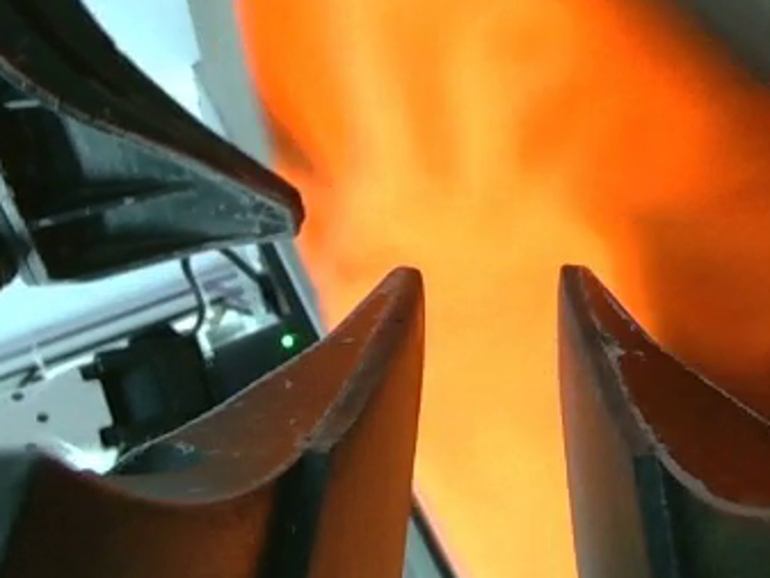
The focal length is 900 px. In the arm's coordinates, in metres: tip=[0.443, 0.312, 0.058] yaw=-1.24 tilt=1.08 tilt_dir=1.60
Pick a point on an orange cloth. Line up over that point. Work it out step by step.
Orange cloth: at (494, 115)
Where the gripper would land: (570, 249)
Error right in the picture ≈ -0.024 m
Error up in the picture ≈ 0.014 m
Picture right, in the arm's axes = (cos(yaw), sin(yaw)) = (cos(-1.24), sin(-1.24)) = (0.325, -0.946)
Picture up, in the arm's axes = (-sin(yaw), cos(yaw)) = (0.946, 0.325)
Move = error right × picture right + error up × picture up = -0.024 × (0.325, -0.946) + 0.014 × (0.946, 0.325) = (0.005, 0.027) m
Goal = tip + move = (0.443, 0.312) + (0.005, 0.027) = (0.448, 0.339) m
Length of the move = √(0.005² + 0.027²) = 0.027 m
Lined up to begin with (within 0.02 m)? 0.027 ≥ 0.02, so no
